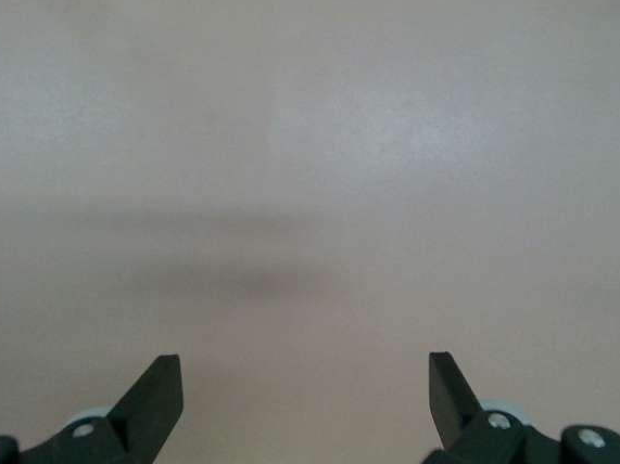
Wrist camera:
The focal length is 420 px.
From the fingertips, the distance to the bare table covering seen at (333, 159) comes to 43.1 centimetres.
